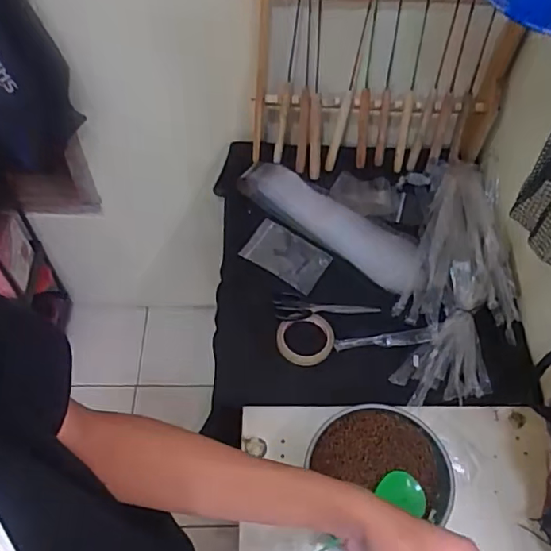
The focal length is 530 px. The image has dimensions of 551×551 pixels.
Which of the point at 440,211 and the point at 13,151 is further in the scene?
the point at 13,151

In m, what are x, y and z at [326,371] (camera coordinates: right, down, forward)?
(0.085, 0.158, 0.862)

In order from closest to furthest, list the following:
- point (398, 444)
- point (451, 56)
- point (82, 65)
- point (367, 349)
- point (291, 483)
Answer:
1. point (291, 483)
2. point (398, 444)
3. point (367, 349)
4. point (451, 56)
5. point (82, 65)

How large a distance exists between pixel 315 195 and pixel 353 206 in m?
0.085

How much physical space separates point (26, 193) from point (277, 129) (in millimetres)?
649

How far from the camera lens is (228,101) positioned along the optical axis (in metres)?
1.102

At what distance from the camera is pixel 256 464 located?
436mm

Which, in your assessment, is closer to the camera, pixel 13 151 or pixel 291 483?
pixel 291 483

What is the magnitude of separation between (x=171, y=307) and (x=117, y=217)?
0.350 m

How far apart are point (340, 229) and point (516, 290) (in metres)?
0.343

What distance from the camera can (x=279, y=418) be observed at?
2.720 feet

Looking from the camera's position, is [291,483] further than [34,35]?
No

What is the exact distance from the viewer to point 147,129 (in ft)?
3.980

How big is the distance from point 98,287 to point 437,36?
1093 millimetres

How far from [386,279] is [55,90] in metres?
0.704

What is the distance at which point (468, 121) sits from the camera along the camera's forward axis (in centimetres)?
109.0

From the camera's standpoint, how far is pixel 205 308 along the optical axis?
1.623 metres

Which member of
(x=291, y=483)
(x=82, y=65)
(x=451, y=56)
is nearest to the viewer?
(x=291, y=483)

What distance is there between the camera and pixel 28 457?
0.324 meters

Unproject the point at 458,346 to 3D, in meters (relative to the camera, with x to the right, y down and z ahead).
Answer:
(0.308, 0.121, 0.875)

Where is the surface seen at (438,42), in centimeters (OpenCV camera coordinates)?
(30.6, -43.1, 100.7)

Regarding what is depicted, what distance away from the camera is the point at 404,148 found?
44.95 inches

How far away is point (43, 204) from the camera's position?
1.354 meters
